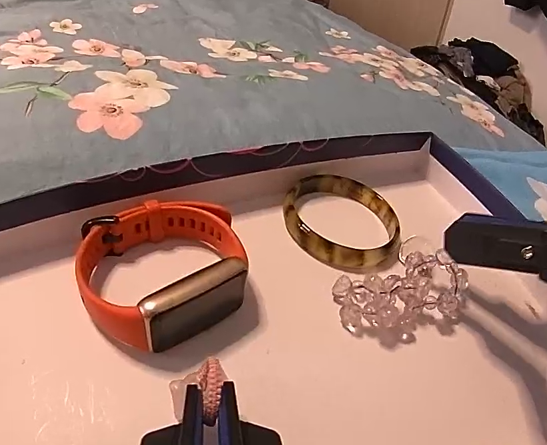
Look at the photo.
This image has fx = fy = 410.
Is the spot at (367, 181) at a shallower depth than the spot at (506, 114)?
yep
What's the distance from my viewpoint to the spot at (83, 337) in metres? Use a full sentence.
The distance between the lens and the spot at (83, 337) is 0.135 m.
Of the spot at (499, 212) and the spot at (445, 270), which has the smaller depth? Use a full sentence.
Between the spot at (499, 212) and the spot at (445, 270), the one more in the foreground is the spot at (445, 270).
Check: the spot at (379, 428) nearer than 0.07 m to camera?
nope
